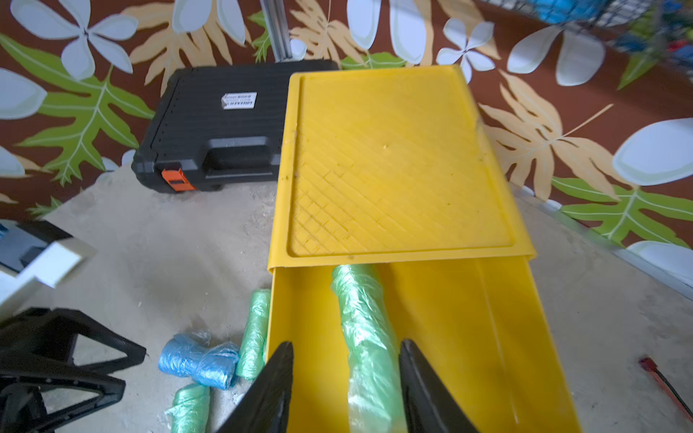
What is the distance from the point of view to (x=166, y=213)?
0.453 meters

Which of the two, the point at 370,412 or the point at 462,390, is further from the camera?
the point at 462,390

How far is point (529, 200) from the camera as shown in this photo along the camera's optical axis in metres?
0.460

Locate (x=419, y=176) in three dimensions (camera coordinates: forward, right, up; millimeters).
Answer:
(201, 62, 30)

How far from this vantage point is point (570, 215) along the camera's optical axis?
0.442m

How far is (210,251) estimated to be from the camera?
41.6 centimetres

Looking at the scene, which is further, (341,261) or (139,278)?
(139,278)

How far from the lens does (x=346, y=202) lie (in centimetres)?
19.2

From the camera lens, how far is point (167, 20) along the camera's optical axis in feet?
1.581

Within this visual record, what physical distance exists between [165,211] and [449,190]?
495 mm

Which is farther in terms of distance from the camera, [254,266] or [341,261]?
[254,266]

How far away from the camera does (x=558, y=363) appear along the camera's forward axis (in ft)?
0.488

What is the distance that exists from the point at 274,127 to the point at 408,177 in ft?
1.044

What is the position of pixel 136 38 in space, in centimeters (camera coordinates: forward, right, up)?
(46.2, -39.8, 31.5)

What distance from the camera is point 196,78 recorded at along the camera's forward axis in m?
0.507

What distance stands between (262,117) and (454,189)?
1.252 ft

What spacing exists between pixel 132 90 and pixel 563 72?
2.481 feet

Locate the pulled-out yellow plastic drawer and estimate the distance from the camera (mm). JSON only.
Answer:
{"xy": [487, 337], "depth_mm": 208}
